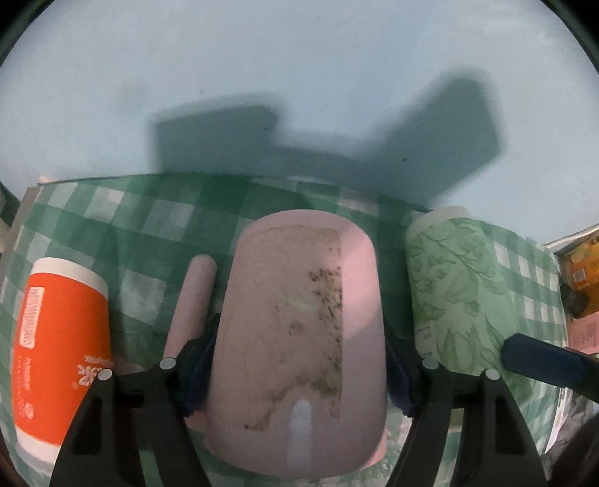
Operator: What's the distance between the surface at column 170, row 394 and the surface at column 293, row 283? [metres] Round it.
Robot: Roughly 0.06 m
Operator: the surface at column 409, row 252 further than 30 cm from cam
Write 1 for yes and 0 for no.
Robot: 0
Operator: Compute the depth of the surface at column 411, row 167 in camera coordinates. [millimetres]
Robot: Roughly 161 mm
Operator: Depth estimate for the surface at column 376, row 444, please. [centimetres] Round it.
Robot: Roughly 5 cm
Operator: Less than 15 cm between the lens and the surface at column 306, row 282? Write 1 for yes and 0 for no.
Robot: 1
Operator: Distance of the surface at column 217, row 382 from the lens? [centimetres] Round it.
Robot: Roughly 7 cm
